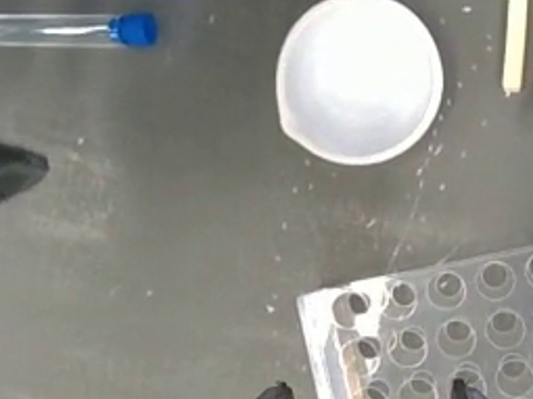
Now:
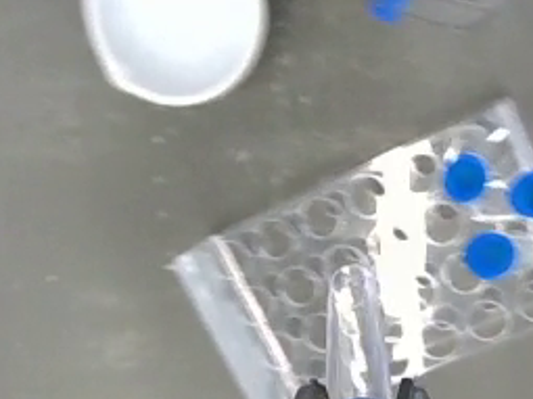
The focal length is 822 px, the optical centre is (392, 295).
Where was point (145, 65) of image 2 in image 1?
[314, 121]
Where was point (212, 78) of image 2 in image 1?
[370, 147]
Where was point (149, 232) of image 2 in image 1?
[261, 272]
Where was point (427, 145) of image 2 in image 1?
out of view
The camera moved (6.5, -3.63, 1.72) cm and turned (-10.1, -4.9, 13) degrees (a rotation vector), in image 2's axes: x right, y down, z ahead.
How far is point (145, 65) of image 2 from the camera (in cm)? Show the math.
Same point in image 1: (314, 121)
Lens distortion: small
Without the rotation = (314, 121) rotated by (10.1, 4.9, -13) degrees = (326, -19)
Shift in x = 326 - 145 = 181 px
Pixels from centre = 326 - 392 = -66 px
Depth = (focal length * move right - pixels from centre * move ahead) / shift = (822 * 6.5 - (-66) * 1.72) / 181 = (5343 - (-113.52)) / 181 = 5456.52 / 181 = 30.1 cm
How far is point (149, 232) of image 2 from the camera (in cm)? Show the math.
Same point in image 1: (261, 272)
Lens distortion: small
Without the rotation = (261, 272) rotated by (10.1, 4.9, -13) degrees = (312, 150)
Shift in x = 312 - 149 = 163 px
Pixels from centre = 312 - 392 = -80 px
Depth = (focal length * move right - pixels from centre * move ahead) / shift = (822 * 6.5 - (-80) * 1.72) / 163 = (5343 - (-137.6)) / 163 = 5480.6 / 163 = 33.6 cm
